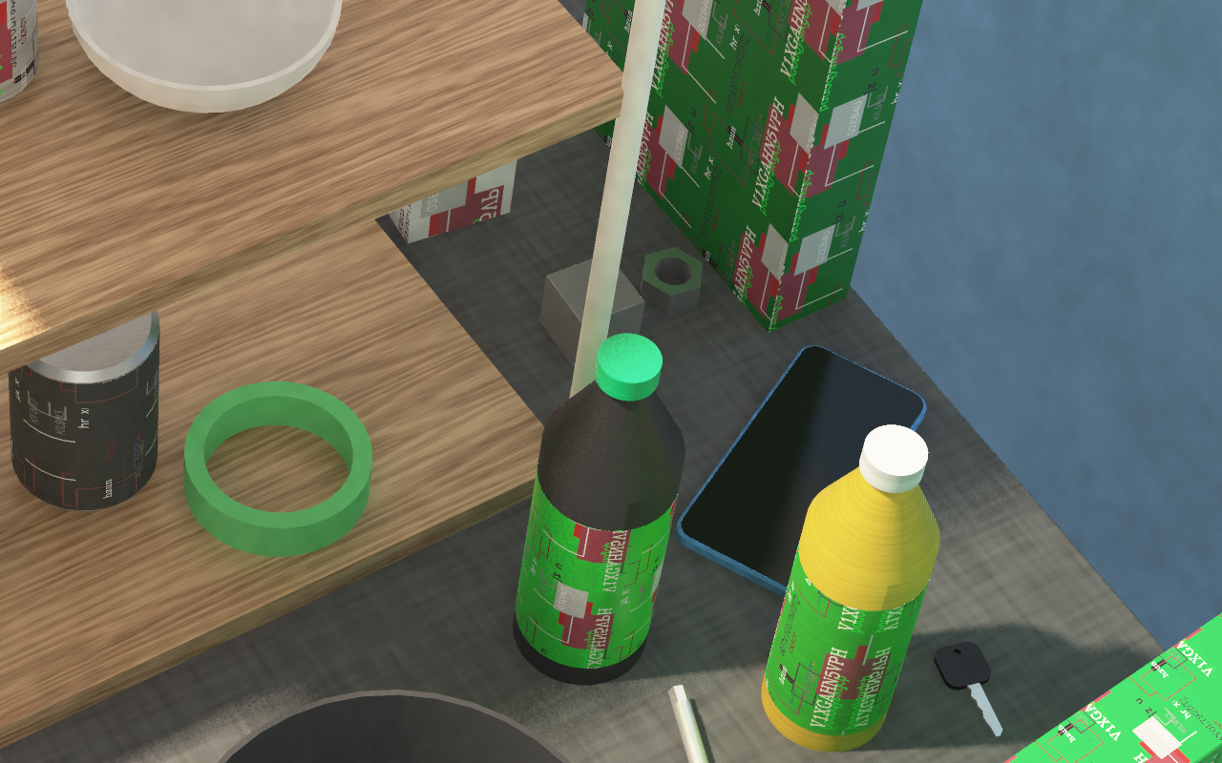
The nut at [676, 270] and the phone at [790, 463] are 0.15 m apart.
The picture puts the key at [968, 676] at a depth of 1.71 m.
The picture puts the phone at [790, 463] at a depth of 1.78 m.
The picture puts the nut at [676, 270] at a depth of 1.86 m.
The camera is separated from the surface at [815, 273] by 1.83 m.
